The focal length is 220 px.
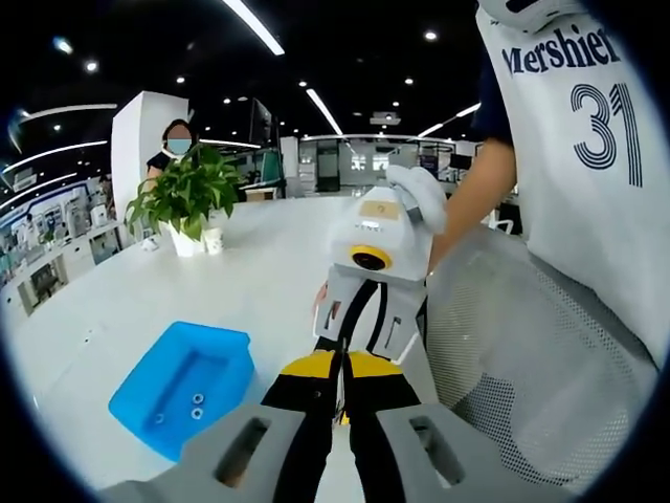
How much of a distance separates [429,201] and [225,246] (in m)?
0.683

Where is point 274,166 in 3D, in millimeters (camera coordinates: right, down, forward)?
(-539, -736, 1710)

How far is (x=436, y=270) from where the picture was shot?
33.0 centimetres

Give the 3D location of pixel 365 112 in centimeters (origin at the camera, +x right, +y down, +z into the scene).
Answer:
(63.8, -331.3, 443.1)

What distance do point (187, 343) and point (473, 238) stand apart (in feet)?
1.374

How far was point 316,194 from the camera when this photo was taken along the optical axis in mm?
5215

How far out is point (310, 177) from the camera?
5145 millimetres

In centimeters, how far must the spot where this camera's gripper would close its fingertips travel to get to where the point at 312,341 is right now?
18.2

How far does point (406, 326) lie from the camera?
0.159 m

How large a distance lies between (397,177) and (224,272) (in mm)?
473

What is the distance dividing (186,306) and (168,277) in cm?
19.5

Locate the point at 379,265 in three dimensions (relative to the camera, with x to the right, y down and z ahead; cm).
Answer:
(2.7, 0.8, 14.4)

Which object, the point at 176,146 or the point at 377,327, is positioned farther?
the point at 176,146

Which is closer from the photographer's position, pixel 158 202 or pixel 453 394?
pixel 453 394

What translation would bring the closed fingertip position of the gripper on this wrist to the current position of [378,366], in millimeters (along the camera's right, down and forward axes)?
(15, -7, -25)

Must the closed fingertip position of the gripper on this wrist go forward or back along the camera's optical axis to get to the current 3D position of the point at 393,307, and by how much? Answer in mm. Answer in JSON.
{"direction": "forward", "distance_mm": 51}

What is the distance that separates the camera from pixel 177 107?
2.222 meters

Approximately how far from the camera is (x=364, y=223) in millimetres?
132

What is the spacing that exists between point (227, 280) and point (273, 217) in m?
0.668

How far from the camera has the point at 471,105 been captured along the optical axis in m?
3.264

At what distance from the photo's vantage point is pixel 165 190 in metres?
0.448

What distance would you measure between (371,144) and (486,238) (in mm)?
5369

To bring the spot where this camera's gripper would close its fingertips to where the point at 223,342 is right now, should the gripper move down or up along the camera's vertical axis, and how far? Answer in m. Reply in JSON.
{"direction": "down", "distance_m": 0.046}

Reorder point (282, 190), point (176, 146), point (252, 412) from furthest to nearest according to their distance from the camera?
1. point (282, 190)
2. point (176, 146)
3. point (252, 412)

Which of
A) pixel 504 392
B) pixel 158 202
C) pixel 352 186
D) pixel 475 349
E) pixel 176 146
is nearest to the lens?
pixel 504 392

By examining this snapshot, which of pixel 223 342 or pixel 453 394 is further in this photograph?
pixel 223 342

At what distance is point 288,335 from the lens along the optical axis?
29.1 centimetres
